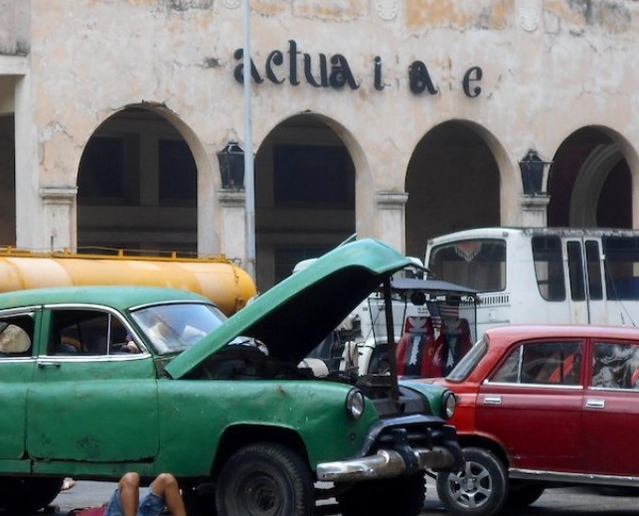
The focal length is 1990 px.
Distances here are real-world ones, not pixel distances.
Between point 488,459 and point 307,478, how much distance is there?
2.66 m

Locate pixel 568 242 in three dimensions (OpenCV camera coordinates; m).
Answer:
(3.89, -0.25, 31.16)

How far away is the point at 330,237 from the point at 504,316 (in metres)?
13.5

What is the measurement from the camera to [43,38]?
3204 centimetres

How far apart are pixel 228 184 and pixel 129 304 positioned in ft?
67.4

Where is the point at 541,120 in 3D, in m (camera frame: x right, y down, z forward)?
(4.24, -2.63, 38.19)

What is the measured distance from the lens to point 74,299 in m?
13.8

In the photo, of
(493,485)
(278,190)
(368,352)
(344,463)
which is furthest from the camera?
(278,190)

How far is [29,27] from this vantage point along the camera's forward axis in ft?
105

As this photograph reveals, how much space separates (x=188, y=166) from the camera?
41.1m

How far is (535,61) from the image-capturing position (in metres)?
38.0

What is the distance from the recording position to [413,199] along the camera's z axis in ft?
145

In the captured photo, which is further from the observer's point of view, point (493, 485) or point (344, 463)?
point (493, 485)

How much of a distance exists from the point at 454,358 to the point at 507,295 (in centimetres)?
241

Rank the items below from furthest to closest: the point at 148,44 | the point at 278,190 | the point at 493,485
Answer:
1. the point at 278,190
2. the point at 148,44
3. the point at 493,485

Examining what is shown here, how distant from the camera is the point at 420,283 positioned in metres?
25.8

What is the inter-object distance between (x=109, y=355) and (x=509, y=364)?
3.32m

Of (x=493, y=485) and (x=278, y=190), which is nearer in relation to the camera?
(x=493, y=485)

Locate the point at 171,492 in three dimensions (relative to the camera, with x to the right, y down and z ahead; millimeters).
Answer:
(-960, 1519, 12957)

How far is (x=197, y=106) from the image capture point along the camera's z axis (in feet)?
111

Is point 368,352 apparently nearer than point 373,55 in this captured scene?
Yes

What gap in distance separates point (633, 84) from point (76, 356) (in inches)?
1063

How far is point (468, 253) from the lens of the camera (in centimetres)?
3109
